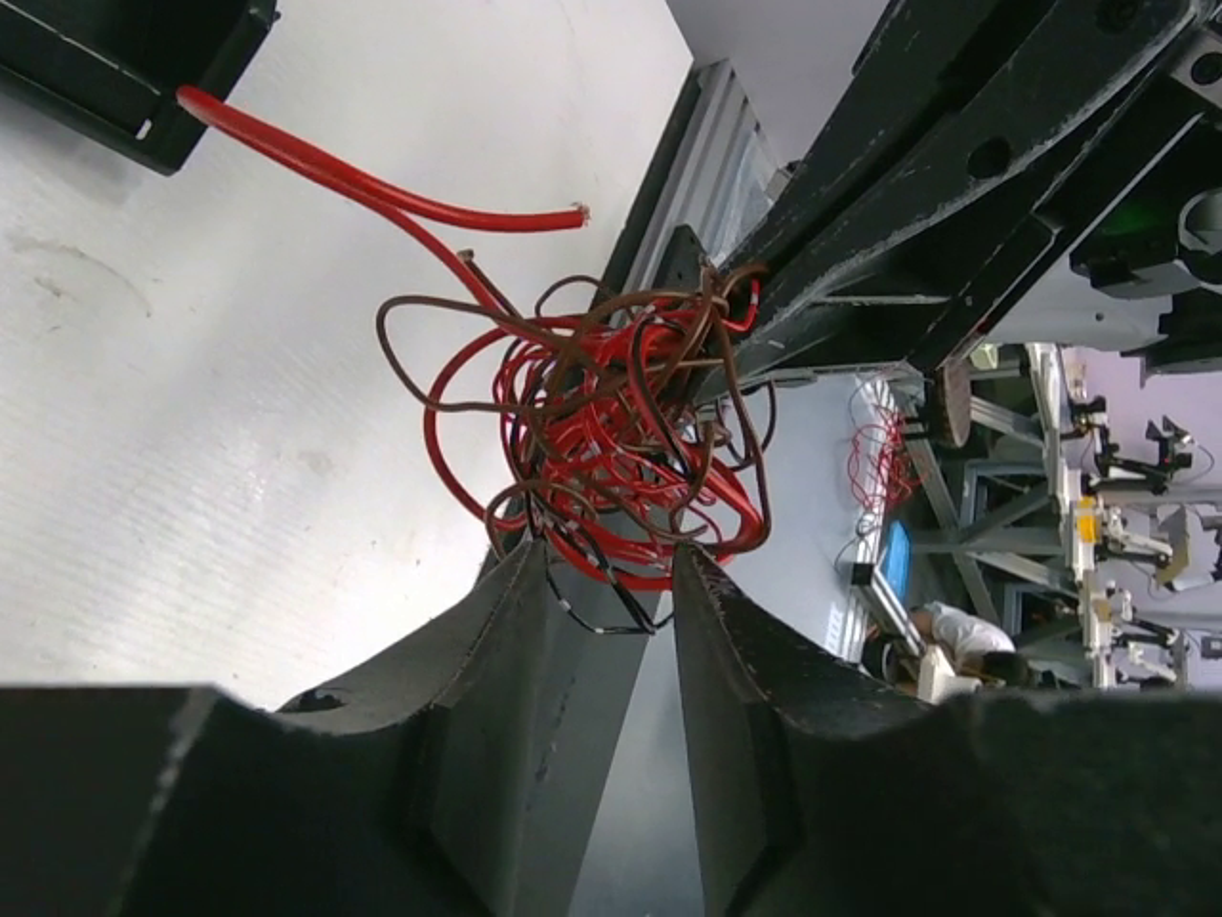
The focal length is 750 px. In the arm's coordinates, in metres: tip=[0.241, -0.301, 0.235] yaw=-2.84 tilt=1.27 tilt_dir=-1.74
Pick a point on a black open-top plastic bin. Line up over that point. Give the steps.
Black open-top plastic bin: at (104, 65)
Going straight down, the gripper lands at: (119, 562)
Offset right in the picture ≈ -0.036 m
Offset up in the picture ≈ 0.157 m
Picture right, in the arm's axes = (cos(yaw), sin(yaw)) = (cos(-2.84), sin(-2.84)) = (-0.955, -0.297)
Picture up, in the arm's axes = (-sin(yaw), cos(yaw)) = (0.297, -0.955)
Move = offset right × picture right + offset up × picture up = -0.036 × (-0.955, -0.297) + 0.157 × (0.297, -0.955) = (0.081, -0.139) m
New position = tip + move = (0.241, -0.301) + (0.081, -0.139) = (0.322, -0.440) m
Distance to move = √(0.081² + (-0.139)²) = 0.161 m
Lined up before moving (within 0.02 m)? 0.161 ≥ 0.02, so no
